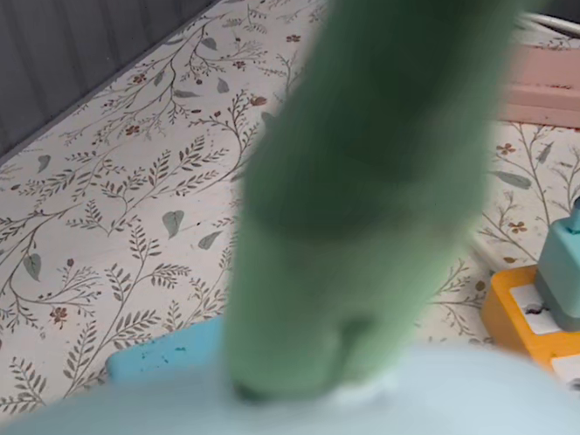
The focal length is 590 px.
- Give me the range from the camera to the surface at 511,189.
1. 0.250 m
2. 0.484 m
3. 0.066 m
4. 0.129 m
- 2
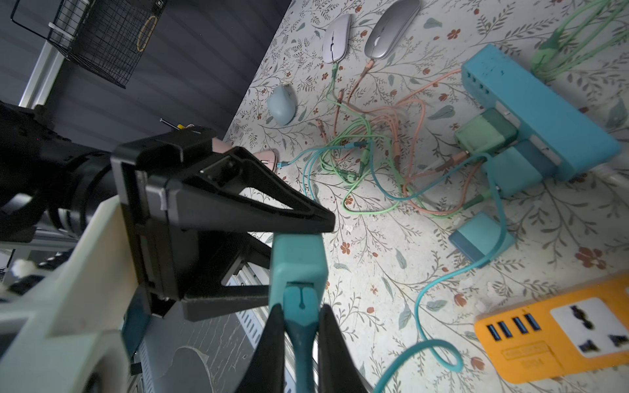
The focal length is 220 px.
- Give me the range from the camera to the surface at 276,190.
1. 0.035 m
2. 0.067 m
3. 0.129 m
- 3
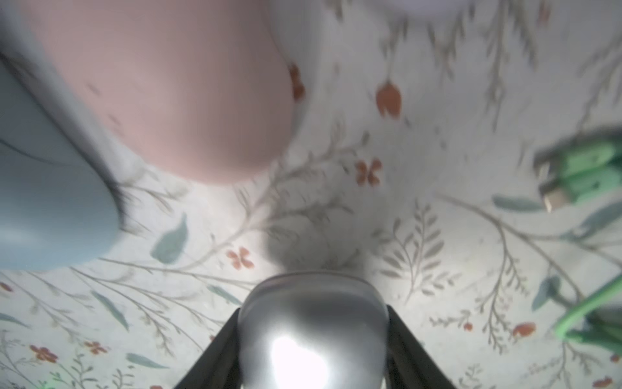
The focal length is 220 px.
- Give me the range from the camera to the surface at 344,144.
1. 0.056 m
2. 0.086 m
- 2
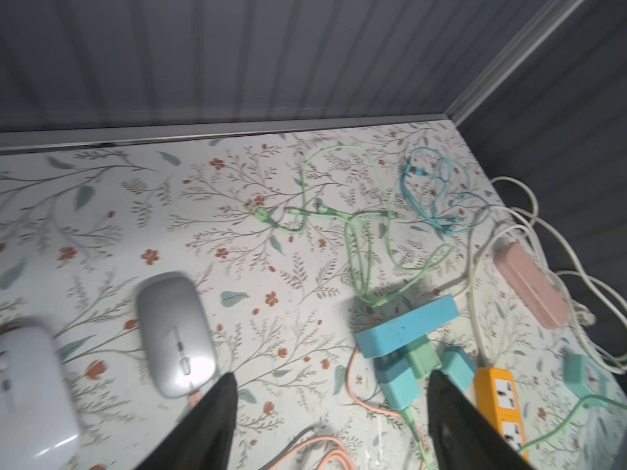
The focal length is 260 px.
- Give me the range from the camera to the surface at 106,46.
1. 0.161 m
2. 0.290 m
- 2
